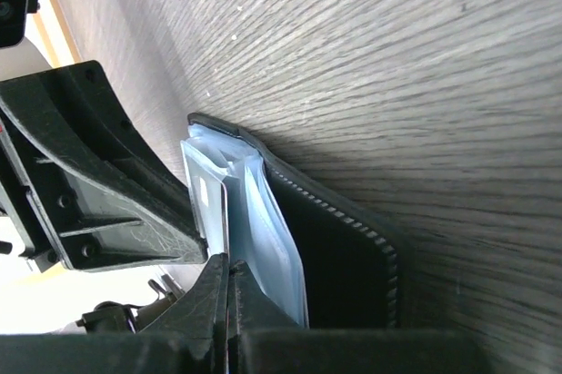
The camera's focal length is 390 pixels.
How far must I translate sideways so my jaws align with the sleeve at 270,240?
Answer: Right by 14 millimeters
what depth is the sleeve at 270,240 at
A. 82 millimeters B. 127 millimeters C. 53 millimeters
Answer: B
